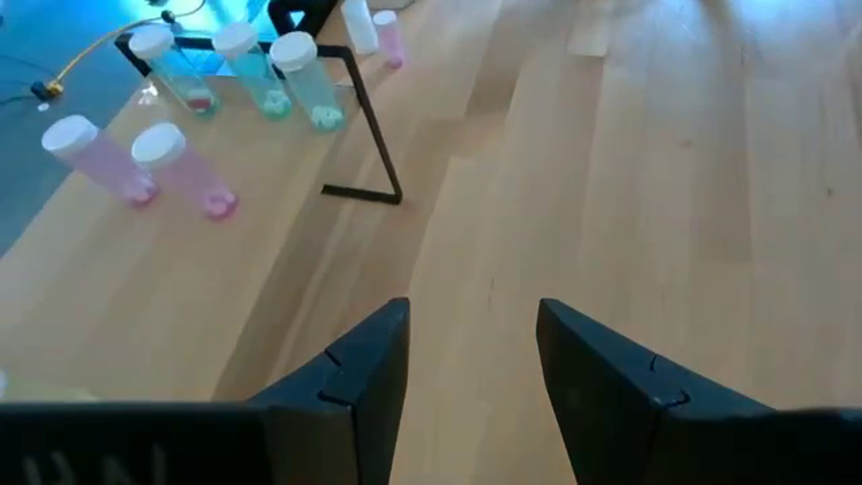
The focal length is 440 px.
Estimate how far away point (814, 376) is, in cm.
31.8
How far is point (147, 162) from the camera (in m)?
0.227
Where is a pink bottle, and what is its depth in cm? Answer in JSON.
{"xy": [78, 143], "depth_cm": 24.7}
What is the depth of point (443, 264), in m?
0.407
